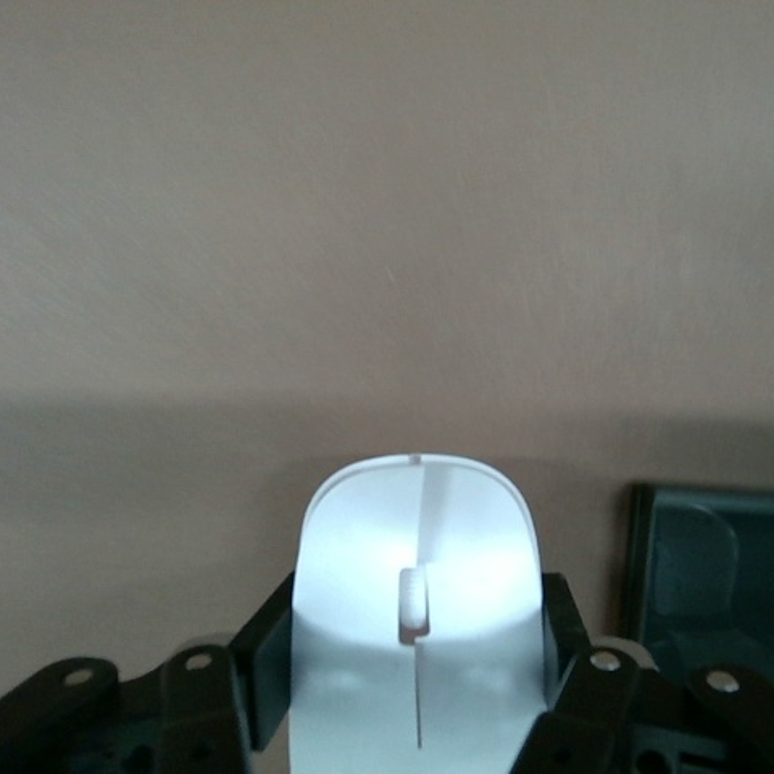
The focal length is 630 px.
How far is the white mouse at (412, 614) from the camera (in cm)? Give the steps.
Real size ≈ 5.5 cm
Endpoints: (294, 614), (540, 614)
Apparent size = 540 - 294 = 246 px
Depth = focal length * real size / apparent size = 630 * 5.5 / 246 = 14.1 cm
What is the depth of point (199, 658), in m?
0.117
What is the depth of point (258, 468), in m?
0.171
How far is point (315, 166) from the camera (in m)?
0.168
